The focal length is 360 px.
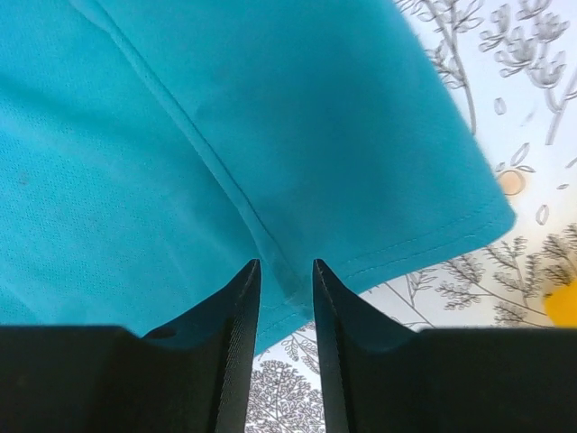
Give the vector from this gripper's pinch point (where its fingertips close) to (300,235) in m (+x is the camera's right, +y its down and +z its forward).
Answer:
(0.007, -0.012, 0.024)

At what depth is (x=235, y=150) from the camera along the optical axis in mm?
158

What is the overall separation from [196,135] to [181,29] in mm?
42

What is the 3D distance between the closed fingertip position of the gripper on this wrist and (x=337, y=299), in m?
0.054

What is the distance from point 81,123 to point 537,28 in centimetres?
19.2

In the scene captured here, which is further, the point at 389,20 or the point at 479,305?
the point at 479,305

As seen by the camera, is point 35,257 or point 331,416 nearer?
point 331,416

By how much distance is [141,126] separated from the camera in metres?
0.157

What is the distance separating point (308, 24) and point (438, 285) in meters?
0.139

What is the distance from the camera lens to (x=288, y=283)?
183mm

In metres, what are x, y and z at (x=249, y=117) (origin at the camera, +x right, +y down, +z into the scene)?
(-0.017, -0.044, 0.152)

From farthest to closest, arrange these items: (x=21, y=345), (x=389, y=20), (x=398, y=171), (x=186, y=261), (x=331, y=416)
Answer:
(x=186, y=261), (x=398, y=171), (x=389, y=20), (x=331, y=416), (x=21, y=345)

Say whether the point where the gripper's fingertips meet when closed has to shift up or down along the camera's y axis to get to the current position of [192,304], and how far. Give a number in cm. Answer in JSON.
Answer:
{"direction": "down", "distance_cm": 2.7}

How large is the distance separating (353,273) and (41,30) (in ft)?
0.564

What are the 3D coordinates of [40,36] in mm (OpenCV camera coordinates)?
(-102, -75, 143)

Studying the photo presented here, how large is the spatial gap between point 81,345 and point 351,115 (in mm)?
136

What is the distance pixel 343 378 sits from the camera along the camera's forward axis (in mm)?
63

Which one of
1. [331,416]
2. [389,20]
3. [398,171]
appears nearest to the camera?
[331,416]

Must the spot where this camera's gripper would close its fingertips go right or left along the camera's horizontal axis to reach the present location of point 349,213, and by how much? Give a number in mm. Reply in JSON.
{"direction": "right", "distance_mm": 30}

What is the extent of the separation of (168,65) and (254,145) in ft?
0.157

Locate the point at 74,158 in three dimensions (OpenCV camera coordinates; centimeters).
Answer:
(-9.9, -2.9, 16.3)

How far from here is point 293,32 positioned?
137 mm

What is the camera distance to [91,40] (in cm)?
14.4

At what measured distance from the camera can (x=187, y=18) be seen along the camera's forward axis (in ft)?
0.450

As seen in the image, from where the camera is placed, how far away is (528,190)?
16.1 cm

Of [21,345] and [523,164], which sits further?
[523,164]

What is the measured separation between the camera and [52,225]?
18.0 cm
